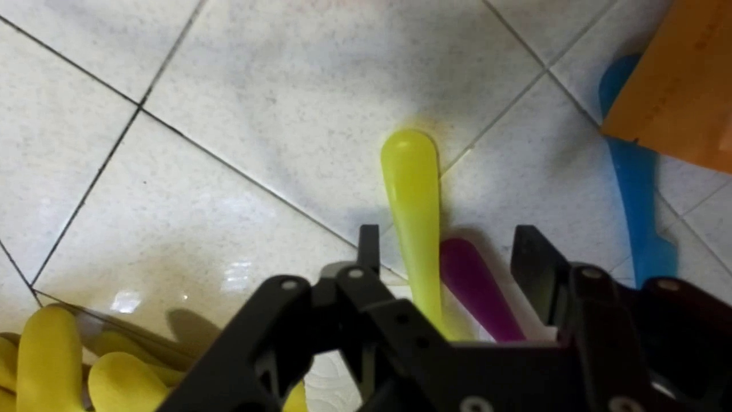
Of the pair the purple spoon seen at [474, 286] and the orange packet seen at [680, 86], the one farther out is the purple spoon.
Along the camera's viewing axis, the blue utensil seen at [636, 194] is 180 mm out.
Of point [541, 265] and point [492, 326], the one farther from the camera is point [492, 326].
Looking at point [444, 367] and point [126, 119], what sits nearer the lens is point [444, 367].
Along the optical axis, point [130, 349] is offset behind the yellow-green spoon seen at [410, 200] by 32 mm.
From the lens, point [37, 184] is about 163 mm away.
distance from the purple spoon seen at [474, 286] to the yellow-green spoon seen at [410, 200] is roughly 56 mm
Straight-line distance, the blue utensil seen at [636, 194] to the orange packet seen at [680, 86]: 49 mm.
